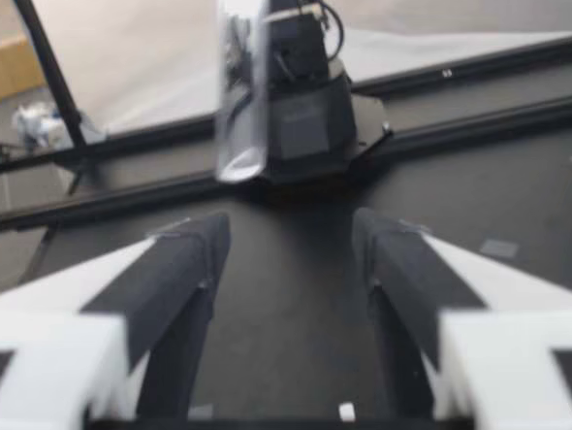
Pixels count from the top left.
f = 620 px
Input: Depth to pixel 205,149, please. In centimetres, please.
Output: roughly 84.0 centimetres
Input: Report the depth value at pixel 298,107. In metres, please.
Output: roughly 0.675 metres
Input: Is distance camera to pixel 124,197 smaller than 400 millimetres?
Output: no
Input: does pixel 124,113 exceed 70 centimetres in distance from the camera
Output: yes
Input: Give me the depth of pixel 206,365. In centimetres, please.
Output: roughly 48.7 centimetres
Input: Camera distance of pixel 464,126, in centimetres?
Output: roughly 71.1 centimetres
